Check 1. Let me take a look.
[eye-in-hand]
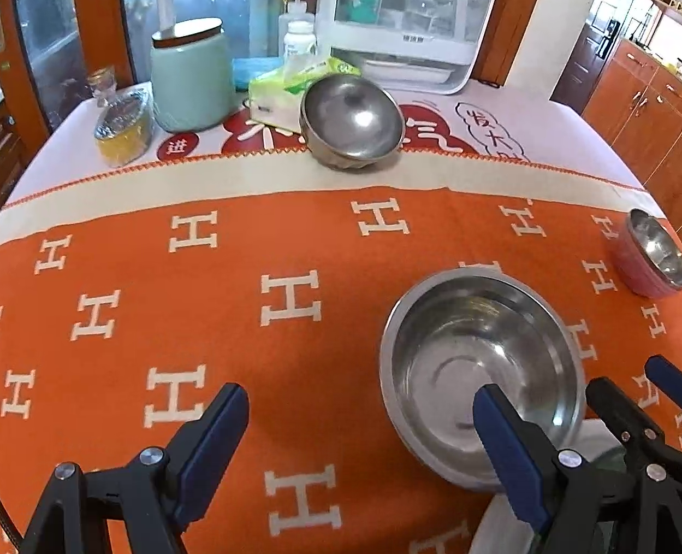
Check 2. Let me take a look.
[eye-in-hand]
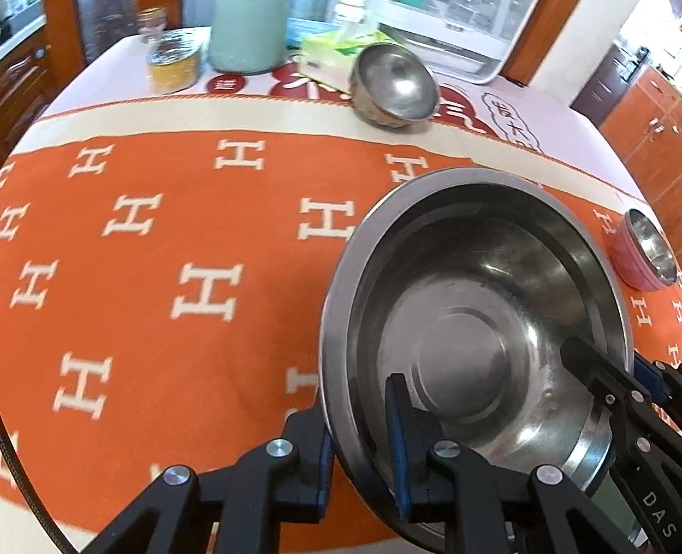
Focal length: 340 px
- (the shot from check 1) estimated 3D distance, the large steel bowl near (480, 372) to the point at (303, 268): 16 centimetres
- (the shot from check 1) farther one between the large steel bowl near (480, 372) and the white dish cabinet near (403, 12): The white dish cabinet
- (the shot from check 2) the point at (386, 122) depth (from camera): 35 centimetres
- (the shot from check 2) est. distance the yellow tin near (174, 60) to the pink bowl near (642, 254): 62 centimetres
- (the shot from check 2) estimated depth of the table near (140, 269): 23 centimetres
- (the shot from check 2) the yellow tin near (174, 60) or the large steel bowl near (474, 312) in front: The large steel bowl
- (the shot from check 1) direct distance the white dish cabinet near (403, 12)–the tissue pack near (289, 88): 24 centimetres
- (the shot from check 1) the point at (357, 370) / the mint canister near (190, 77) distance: 37 centimetres
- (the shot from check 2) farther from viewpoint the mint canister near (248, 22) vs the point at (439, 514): The mint canister near (248, 22)
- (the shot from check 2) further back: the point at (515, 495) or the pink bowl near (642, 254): The pink bowl near (642, 254)
